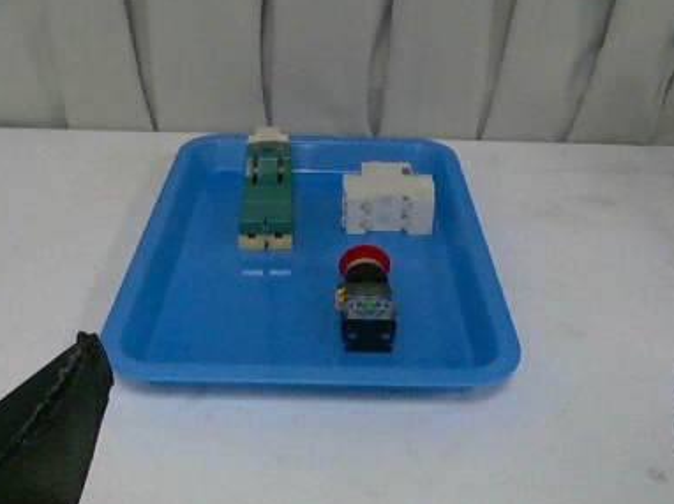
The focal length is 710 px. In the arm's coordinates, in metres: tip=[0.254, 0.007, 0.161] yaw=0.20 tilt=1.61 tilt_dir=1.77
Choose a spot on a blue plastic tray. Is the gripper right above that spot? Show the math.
Blue plastic tray: pixel (207, 312)
Spot straight below the gripper: below the image
Offset right in the image: about -0.082 m
Offset up in the image: about 0.335 m
Image right, in the arm's axes = (cos(yaw), sin(yaw)) = (cos(0.20), sin(0.20)) = (0.980, 0.199)
Image up, in the arm's axes = (-sin(yaw), cos(yaw)) = (-0.199, 0.980)
Move = offset right * image right + offset up * image up = -0.082 * (0.980, 0.199) + 0.335 * (-0.199, 0.980) = (-0.147, 0.312) m
Goal = tip + move = (0.254, 0.007) + (-0.147, 0.312) = (0.107, 0.319) m
Length of the move = sqrt((-0.147)^2 + 0.312^2) = 0.345 m
Lined up (within 0.02 m)? 0.345 >= 0.02, so no
